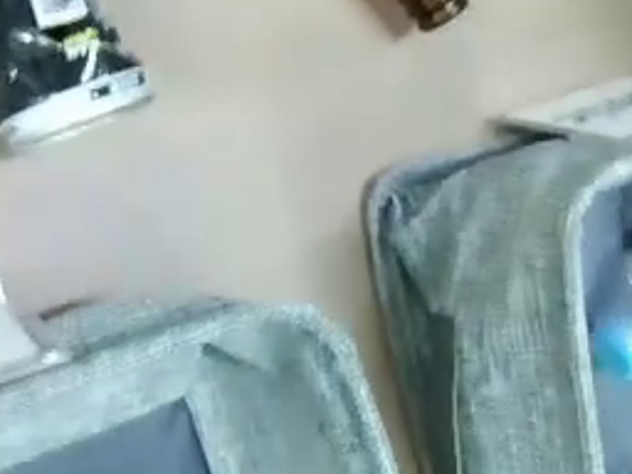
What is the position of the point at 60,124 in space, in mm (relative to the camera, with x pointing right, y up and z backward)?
(-81, 37, -279)

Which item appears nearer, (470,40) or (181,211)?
(181,211)

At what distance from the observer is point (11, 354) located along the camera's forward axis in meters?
0.243

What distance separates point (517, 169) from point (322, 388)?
117 millimetres

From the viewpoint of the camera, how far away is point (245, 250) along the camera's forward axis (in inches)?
14.21

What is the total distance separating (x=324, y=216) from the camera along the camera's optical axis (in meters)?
0.380

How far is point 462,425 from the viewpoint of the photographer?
342 mm

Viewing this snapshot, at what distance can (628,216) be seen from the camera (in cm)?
46.3

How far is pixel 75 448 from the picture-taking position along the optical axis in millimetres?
312

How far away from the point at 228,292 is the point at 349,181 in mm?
75

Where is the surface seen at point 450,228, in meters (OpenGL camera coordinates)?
(0.053, 0.004, -0.349)

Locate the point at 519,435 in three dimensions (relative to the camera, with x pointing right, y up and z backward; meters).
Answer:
(0.077, -0.074, -0.326)

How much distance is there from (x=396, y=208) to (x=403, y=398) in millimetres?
84

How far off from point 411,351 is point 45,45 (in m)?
0.199

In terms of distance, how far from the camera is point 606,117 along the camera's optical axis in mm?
405

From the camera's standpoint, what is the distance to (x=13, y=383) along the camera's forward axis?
0.235m

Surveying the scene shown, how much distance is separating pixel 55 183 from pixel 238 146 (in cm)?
7.7

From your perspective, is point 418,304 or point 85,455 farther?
point 418,304

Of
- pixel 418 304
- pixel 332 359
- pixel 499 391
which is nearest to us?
pixel 332 359

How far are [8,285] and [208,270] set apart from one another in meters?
0.080

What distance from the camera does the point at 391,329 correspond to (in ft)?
1.269

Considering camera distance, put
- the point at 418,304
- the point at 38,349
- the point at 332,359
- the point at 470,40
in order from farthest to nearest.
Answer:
the point at 470,40 → the point at 418,304 → the point at 332,359 → the point at 38,349

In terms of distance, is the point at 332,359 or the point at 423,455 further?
the point at 423,455
